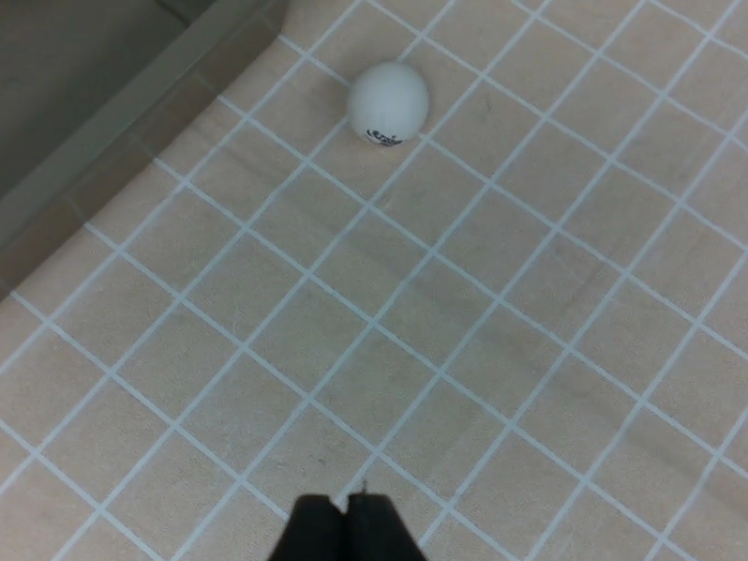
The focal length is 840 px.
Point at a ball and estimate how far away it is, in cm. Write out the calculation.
Position in the image: (389, 92)
Endpoints: (388, 62), (388, 146)
Size in pixels = 146 − 62 = 84 px
Physical size ≈ 3.8 cm
Distance from the camera = focal length × physical size / size in pixels = 840 × 3.8 / 84 = 38.0 cm
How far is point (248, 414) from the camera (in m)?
0.374
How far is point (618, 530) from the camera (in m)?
0.362
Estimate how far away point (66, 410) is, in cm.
37.3
